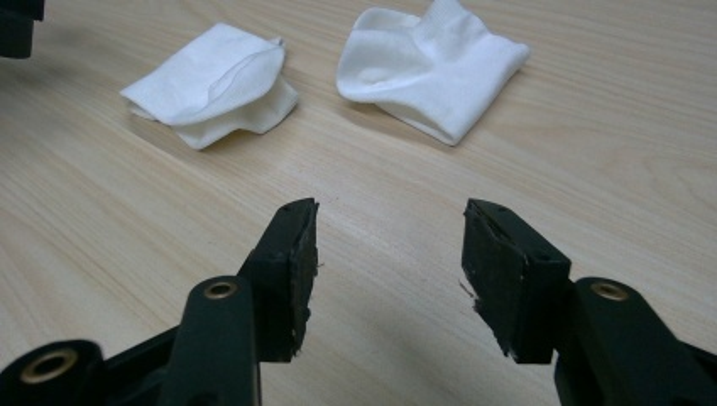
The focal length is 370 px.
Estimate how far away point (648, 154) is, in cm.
17.6
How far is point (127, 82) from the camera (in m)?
0.235
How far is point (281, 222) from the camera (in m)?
0.087
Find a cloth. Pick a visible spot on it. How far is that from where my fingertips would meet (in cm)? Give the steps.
Where the fingertips would meet: at (386, 224), depth ≈ 11.2 cm
Cloth: at (428, 66), depth ≈ 20.3 cm
Ahead = object depth - fingertip depth = 20.3 - 11.2 = 9.1 cm
Right of the fingertips ≈ 3.0 cm
Down from the fingertips ≈ -8.2 cm
Distance = sqrt(ahead^2 + right^2 + down^2) = sqrt(9.1^2 + 3.0^2 + (-8.2)^2) = 12.6 cm
